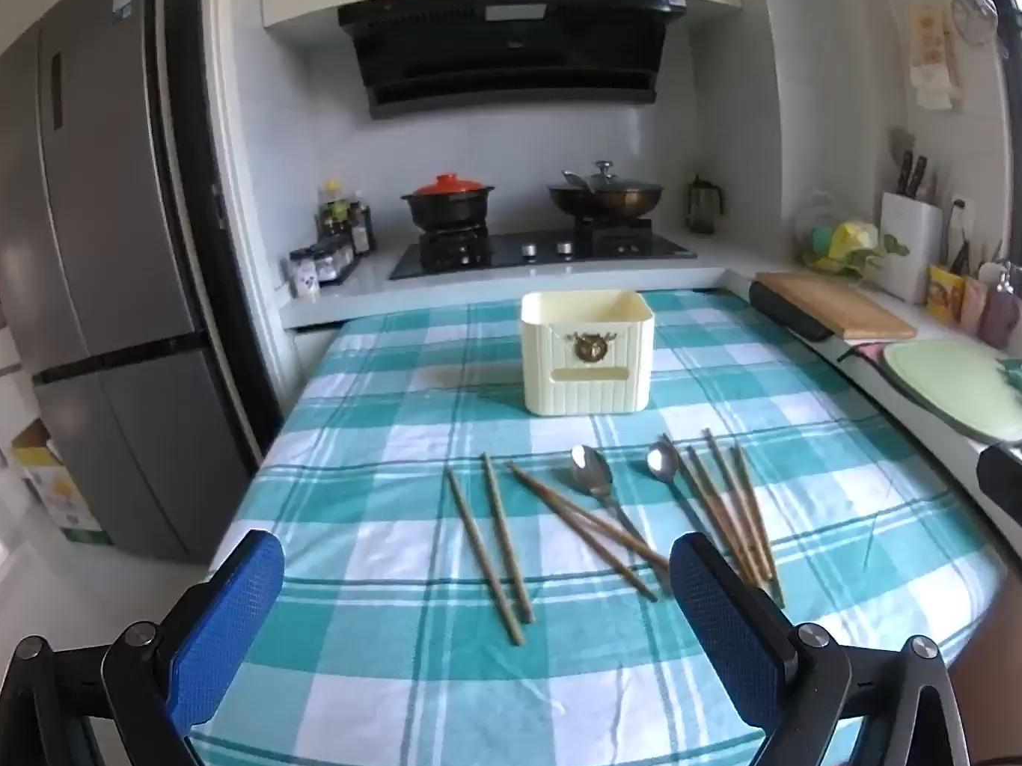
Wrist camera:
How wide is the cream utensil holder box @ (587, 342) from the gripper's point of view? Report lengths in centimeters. 16 cm.
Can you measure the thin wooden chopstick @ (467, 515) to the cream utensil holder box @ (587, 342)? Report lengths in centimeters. 24 cm.
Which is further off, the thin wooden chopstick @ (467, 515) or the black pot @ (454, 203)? The black pot.
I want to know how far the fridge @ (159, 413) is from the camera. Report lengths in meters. 1.02 m.
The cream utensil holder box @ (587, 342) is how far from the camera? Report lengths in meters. 0.53 m.
